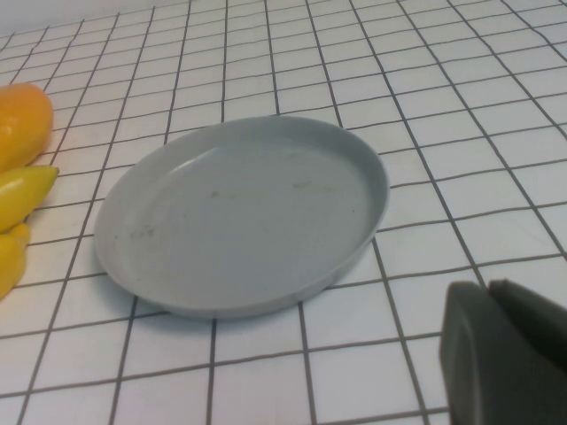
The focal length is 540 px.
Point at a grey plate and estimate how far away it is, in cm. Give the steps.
Location: (238, 213)
Opposite edges: (95, 252), (388, 185)
Span in the image = sqrt((388 - 95)^2 + (252 - 185)^2) = 301 px
True span: about 18.7 cm
Depth = focal length * true span / span in the image = 540 * 18.7 / 301 = 33.5 cm
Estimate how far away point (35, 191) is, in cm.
37.3
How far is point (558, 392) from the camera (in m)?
0.07
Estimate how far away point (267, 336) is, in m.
0.28
